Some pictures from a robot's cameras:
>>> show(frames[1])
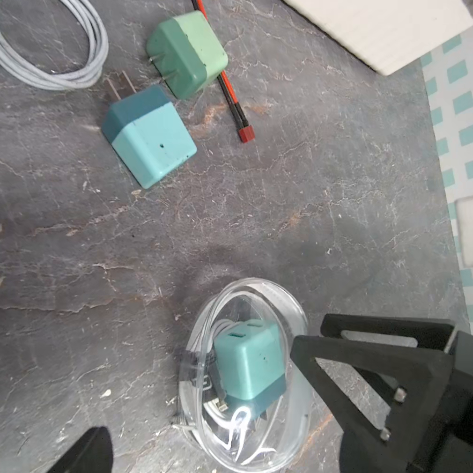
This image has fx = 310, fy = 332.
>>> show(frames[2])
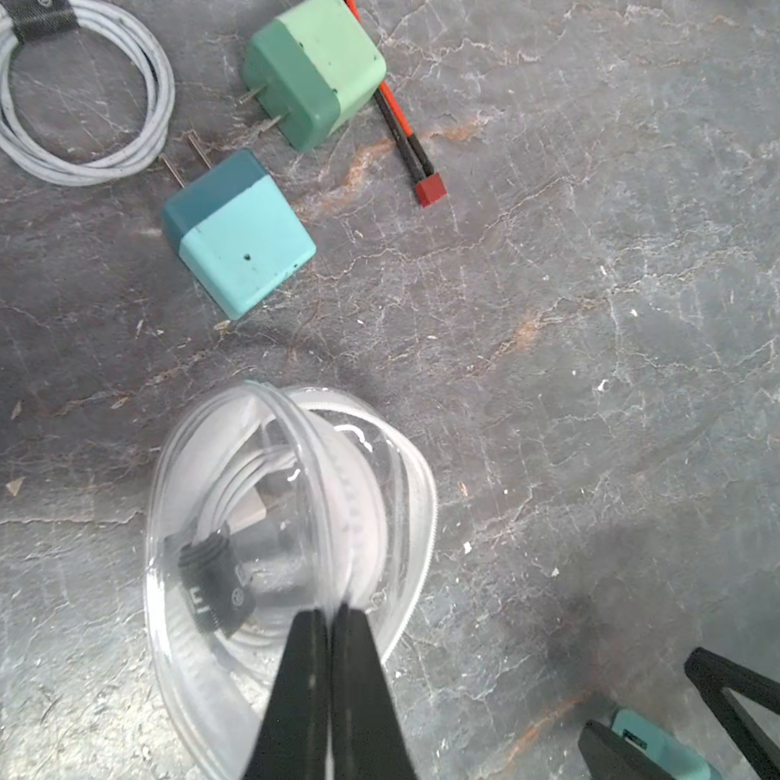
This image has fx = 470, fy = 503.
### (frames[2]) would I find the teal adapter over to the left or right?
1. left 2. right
1

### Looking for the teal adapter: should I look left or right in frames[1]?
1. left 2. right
1

